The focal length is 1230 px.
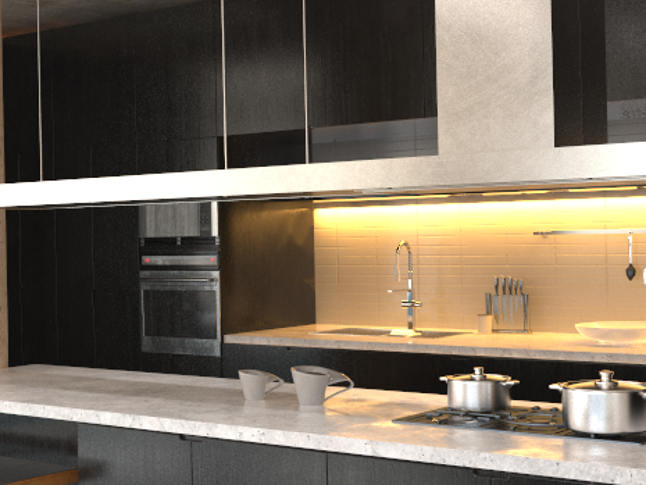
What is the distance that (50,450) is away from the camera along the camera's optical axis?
4952mm

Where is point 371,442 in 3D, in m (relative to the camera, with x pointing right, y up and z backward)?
(0.14, -0.59, -3.67)

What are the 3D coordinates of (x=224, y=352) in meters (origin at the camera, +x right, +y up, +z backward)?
(-0.61, -0.67, -7.54)

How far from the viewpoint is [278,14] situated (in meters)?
7.25

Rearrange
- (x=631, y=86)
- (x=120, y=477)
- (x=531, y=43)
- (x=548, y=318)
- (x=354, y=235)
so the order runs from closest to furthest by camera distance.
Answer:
(x=531, y=43) → (x=120, y=477) → (x=631, y=86) → (x=548, y=318) → (x=354, y=235)

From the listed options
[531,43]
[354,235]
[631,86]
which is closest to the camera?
[531,43]

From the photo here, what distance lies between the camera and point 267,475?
3.89 m

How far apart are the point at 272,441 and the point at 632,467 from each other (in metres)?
1.14

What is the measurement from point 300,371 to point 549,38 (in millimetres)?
1546

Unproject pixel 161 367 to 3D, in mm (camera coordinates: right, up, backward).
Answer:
(-1031, -800, -7833)

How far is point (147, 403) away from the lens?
4.50m

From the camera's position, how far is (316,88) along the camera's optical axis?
7113 mm

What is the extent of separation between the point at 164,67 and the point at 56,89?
39.8 inches

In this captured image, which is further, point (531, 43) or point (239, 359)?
point (239, 359)

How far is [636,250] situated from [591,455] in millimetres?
3889

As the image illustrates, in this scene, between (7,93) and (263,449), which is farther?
(7,93)

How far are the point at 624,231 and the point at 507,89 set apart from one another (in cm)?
361

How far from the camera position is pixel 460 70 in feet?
12.5

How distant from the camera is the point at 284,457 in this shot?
3.85 m

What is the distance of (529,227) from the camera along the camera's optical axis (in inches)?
295

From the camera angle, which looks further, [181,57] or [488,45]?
[181,57]

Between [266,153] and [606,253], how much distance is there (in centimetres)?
220

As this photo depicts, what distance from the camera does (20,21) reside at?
29.0ft
